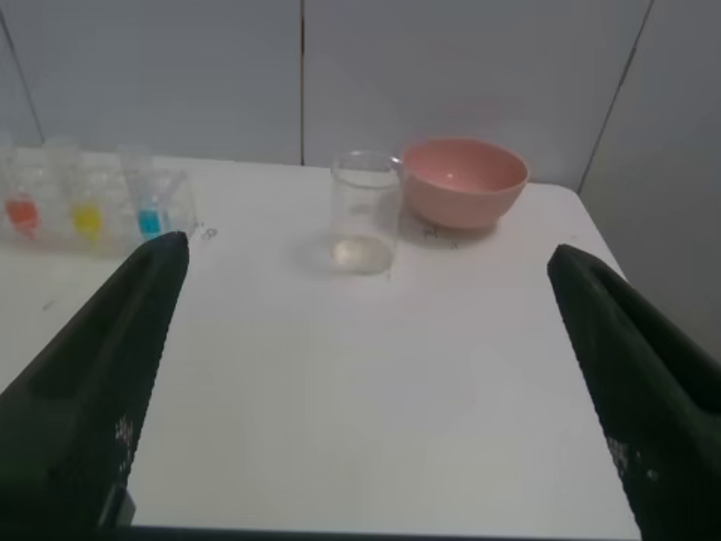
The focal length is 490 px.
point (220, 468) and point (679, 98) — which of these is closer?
point (220, 468)

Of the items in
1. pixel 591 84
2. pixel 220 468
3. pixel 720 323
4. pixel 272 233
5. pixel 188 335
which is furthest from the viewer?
pixel 720 323

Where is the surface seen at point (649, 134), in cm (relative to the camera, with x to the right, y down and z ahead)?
(37.8, -17.8, 66.5)

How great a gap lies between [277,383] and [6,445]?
1.122ft

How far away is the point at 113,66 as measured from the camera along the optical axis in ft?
2.07

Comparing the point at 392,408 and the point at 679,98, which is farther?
the point at 679,98

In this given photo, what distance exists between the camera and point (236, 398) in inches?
15.06

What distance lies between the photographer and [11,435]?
64mm

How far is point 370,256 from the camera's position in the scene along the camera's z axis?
0.51 meters

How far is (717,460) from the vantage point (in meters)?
0.07

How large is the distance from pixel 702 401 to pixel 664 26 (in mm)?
657

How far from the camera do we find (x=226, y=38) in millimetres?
605

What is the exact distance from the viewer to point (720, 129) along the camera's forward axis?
65.8 cm

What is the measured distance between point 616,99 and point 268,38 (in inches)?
17.59

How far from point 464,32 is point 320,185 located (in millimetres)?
254

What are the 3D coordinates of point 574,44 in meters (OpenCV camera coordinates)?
(0.255, -0.270, 0.601)

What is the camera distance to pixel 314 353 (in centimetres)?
42.5

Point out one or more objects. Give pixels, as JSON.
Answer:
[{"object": "beaker", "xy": [364, 211]}, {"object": "pink bowl", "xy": [463, 181]}]
